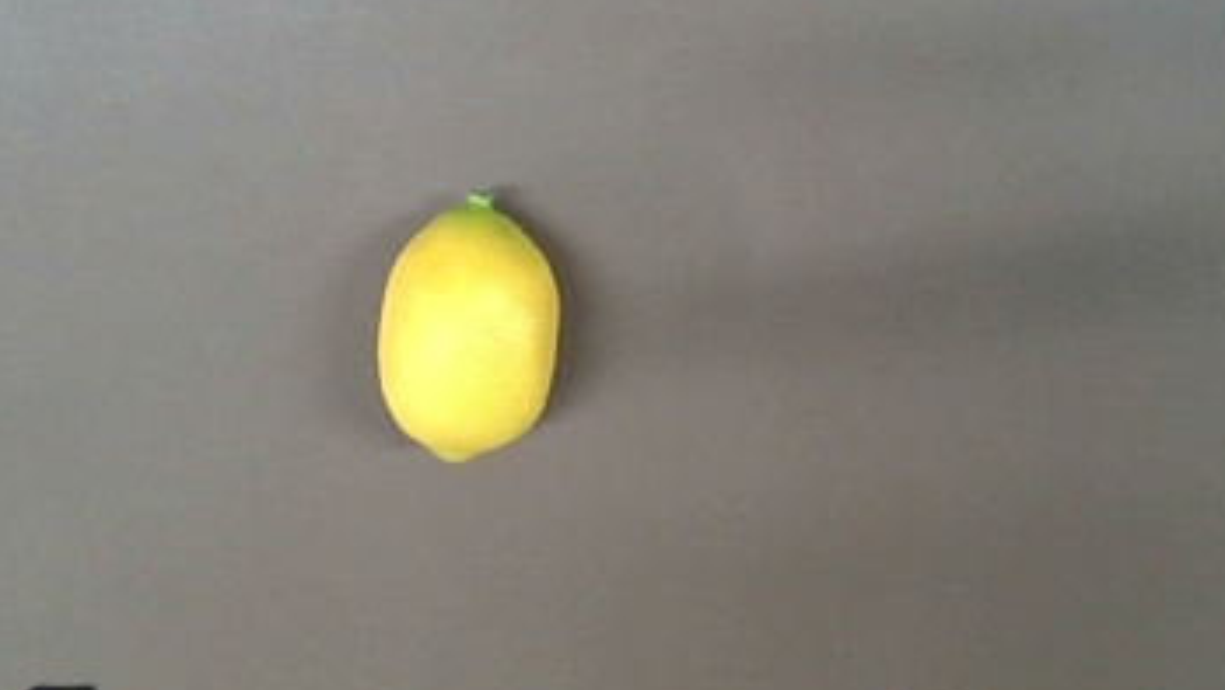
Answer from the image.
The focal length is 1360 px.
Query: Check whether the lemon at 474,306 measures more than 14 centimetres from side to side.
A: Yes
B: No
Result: B
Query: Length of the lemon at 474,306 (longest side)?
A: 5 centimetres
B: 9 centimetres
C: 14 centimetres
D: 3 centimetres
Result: B
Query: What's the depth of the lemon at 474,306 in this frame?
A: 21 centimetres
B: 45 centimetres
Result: B
